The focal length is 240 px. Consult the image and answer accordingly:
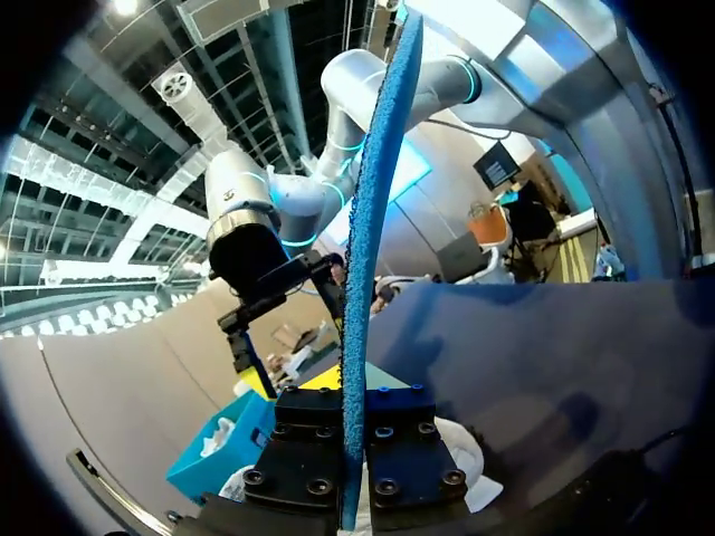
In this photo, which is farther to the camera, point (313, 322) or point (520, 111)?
point (313, 322)

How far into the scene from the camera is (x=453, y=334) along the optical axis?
0.456 m

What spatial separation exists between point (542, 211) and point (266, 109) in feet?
18.934

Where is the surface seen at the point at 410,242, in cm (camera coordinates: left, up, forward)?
(-51.3, 28.9, 215.5)

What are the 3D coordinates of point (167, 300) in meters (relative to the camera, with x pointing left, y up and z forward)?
(5.644, -0.811, 5.403)

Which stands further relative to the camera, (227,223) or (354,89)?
(354,89)

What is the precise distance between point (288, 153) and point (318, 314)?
18.388ft

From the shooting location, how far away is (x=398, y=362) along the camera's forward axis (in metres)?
0.520

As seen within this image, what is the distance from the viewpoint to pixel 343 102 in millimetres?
332

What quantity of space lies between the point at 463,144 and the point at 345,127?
2455mm

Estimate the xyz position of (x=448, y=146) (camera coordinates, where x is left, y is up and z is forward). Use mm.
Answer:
(-1004, 1372, 2150)

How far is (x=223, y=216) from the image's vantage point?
18.2 centimetres

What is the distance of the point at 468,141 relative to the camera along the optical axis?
7.229ft

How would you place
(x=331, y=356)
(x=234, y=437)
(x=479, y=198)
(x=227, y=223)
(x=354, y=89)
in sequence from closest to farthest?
(x=227, y=223) < (x=354, y=89) < (x=234, y=437) < (x=331, y=356) < (x=479, y=198)

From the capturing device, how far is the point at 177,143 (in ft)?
10.752

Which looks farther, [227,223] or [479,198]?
[479,198]

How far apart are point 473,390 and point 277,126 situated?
21.462 ft

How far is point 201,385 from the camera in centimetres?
180.0

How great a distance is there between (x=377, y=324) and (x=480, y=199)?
2.004 meters

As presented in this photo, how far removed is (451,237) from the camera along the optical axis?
2022mm

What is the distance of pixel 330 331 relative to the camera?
2191 mm

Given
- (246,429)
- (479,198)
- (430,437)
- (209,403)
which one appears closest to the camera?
(430,437)

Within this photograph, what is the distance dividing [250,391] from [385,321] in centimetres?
54.2
